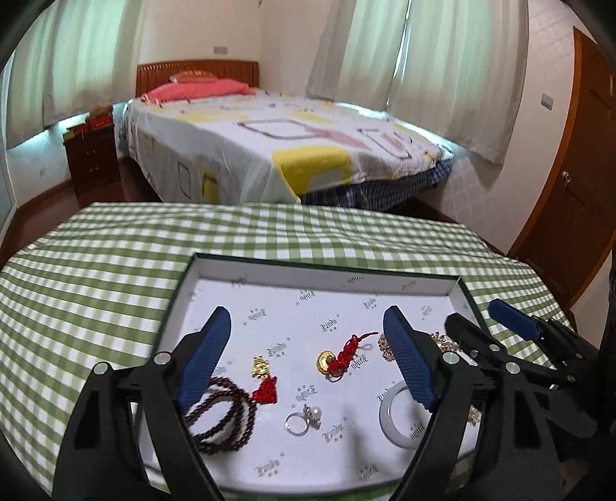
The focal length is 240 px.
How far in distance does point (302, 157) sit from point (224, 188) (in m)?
0.198

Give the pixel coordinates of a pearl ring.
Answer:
[304,420]

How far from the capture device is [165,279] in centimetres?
23.8

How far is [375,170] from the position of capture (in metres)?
0.646

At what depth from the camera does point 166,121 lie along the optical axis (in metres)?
0.693

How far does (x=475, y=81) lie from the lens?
2.987 feet

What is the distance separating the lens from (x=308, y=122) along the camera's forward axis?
2.458 feet

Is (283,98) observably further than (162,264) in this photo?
Yes

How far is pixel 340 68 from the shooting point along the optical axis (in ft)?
4.784

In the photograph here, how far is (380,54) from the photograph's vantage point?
1218 millimetres

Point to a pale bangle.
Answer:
[401,420]

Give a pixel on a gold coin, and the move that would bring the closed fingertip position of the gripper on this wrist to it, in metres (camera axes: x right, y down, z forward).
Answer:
[324,362], offset (0.015, 0.067, 0.066)

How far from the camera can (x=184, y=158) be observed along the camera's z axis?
601 mm

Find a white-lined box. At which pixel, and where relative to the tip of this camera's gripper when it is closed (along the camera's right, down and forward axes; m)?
(327, 272), offset (0.020, -0.010, 0.122)

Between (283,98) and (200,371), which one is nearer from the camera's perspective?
(200,371)

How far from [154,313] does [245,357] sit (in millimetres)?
108

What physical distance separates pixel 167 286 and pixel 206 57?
2.572 metres

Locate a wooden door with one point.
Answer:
(577,215)

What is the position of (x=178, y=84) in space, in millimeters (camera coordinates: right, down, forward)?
(-1044, -1312, 1347)

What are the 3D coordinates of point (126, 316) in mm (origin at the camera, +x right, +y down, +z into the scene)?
(-192, 71, 189)

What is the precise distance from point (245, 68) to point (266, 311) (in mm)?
2779
